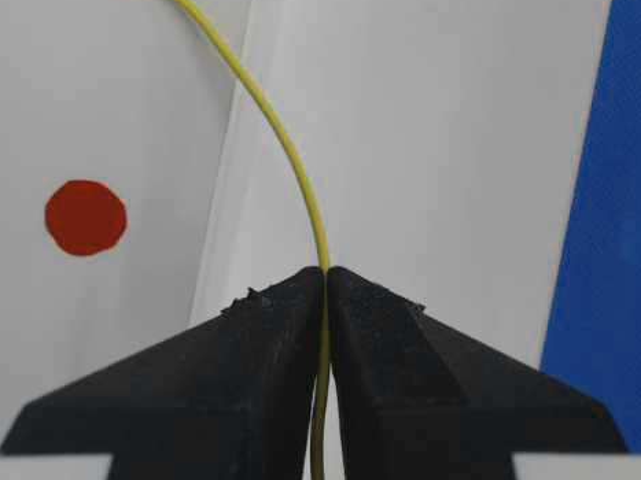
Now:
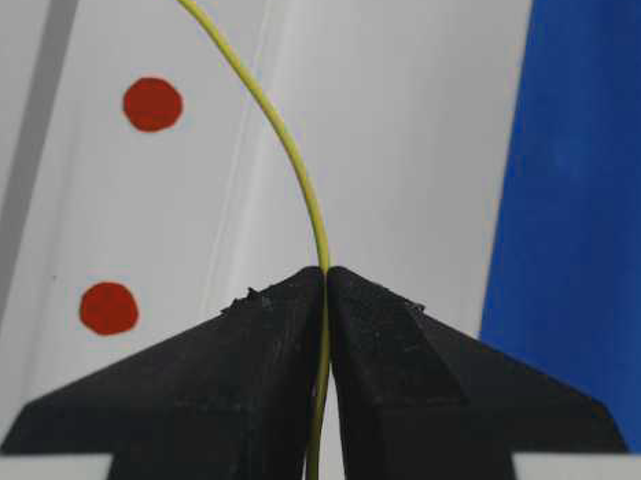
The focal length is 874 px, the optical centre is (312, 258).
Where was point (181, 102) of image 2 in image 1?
[125, 213]
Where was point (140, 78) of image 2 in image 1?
[67, 183]
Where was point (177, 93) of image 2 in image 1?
[120, 199]
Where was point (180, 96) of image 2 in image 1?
[122, 205]
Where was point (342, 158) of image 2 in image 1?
[348, 254]
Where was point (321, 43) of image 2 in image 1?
[321, 96]
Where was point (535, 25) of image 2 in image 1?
[612, 59]
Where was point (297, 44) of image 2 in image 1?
[287, 100]
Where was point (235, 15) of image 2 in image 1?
[198, 84]
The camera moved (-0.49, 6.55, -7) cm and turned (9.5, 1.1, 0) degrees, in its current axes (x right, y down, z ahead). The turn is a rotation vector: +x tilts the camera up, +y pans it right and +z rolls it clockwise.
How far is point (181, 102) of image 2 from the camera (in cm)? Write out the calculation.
In image 1: (125, 213)
Lens distortion: small
With the camera's turn undone = (125, 213) rotated by (-9.5, -1.1, 0) degrees = (106, 359)
Parallax in y = 359 - 102 = 257 px
Pixels from centre = 359 - 258 = 101 px
Depth = (focal length · move down - pixels from centre · move ahead) / parallax = (874 · 6.55 - 101 · (-7)) / 257 = (5724.7 - (-707)) / 257 = 6431.7 / 257 = 25.0 cm
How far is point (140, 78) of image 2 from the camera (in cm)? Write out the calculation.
In image 1: (67, 183)
Lens distortion: small
With the camera's turn undone = (67, 183) rotated by (-9.5, -1.1, 0) degrees = (49, 328)
Parallax in y = 328 - 78 = 250 px
Pixels from centre = 328 - 258 = 70 px
Depth = (focal length · move down - pixels from centre · move ahead) / parallax = (874 · 6.55 - 70 · (-7)) / 250 = (5724.7 - (-490)) / 250 = 6214.7 / 250 = 24.9 cm
